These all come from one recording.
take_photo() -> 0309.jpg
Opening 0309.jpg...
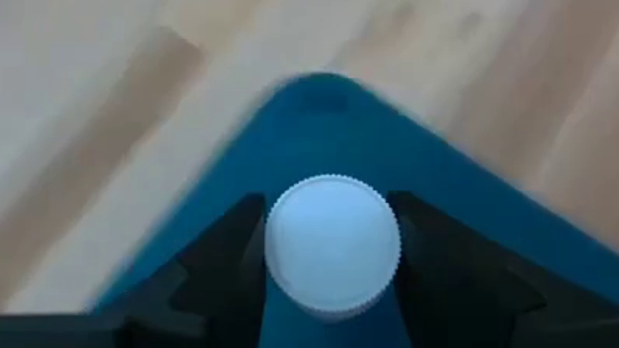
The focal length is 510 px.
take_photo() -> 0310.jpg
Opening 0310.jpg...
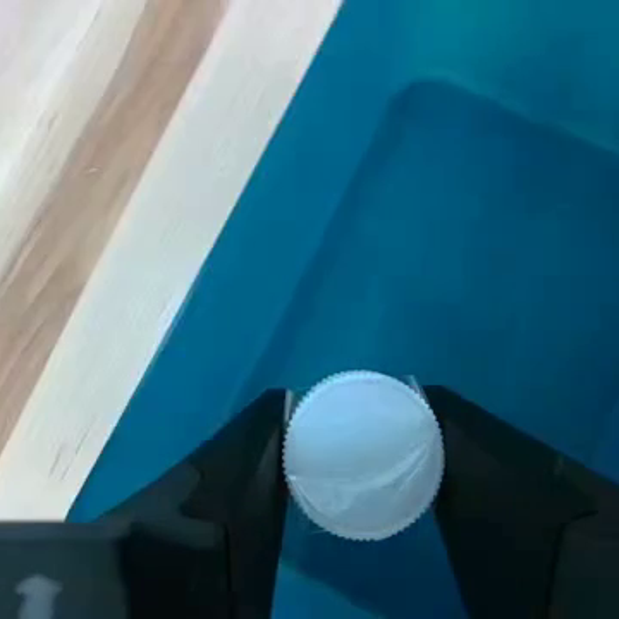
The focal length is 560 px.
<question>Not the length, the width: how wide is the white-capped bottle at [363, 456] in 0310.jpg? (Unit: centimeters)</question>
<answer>~2.5 cm</answer>
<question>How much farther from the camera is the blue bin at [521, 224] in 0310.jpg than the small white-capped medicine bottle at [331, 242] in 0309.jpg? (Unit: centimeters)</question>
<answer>9.1 cm</answer>
